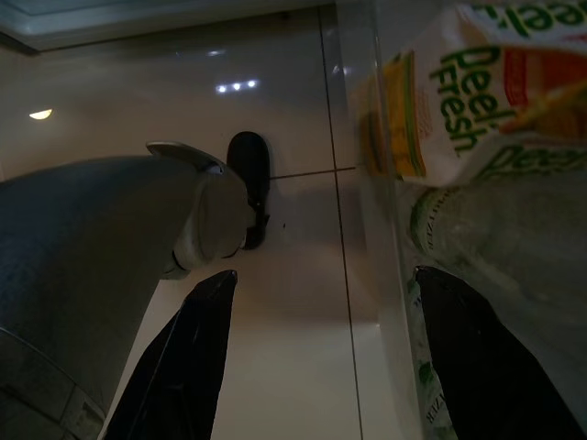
(1) Does point x=359, y=272 fall at a range of less than 2000 mm from the camera?
Solution: Yes.
(2) Hey, which is nearer the camera, point x=325, y=188 or point x=224, y=324?
Solution: Point x=224, y=324.
(3) What is the distance between the camera and point x=215, y=292 in millimeters? Roughly is fine.
Solution: 93 mm.
